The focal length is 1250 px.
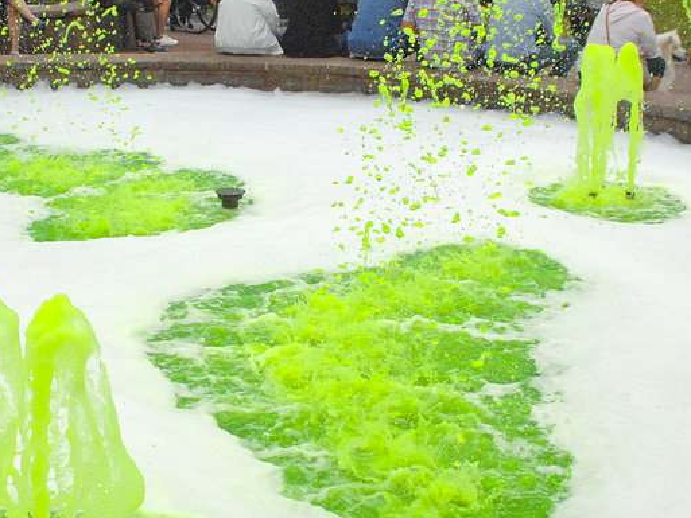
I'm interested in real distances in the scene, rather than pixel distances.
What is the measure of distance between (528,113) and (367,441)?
552cm

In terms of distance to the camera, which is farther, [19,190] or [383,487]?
[19,190]

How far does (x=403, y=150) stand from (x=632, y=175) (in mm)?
1947

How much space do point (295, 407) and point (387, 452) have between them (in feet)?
1.48

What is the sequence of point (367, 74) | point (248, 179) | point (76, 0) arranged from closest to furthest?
point (248, 179), point (367, 74), point (76, 0)

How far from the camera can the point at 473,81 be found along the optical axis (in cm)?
941

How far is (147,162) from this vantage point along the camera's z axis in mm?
7949

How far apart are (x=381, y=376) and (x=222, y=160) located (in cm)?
385

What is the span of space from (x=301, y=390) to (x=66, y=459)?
1.40 m

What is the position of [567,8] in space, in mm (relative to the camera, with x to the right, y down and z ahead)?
(2245, -2552, 13045)

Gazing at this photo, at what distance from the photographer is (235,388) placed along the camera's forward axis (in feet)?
14.4

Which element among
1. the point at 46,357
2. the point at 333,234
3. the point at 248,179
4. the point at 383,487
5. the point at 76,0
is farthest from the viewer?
the point at 76,0

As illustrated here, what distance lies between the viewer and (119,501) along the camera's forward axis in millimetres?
2964

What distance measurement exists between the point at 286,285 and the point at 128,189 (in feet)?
6.71

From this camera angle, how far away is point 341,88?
10.4 m

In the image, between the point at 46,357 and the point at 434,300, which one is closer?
the point at 46,357

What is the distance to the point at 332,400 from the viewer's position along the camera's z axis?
425 centimetres

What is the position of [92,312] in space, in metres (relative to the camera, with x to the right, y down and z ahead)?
(-1.03, 0.22, 5.04)

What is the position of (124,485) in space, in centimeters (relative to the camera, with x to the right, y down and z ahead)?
(-53, 54, 296)

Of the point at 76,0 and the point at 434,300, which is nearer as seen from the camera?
the point at 434,300

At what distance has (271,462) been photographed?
151 inches

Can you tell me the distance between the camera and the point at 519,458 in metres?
3.94

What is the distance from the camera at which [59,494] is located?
9.76ft
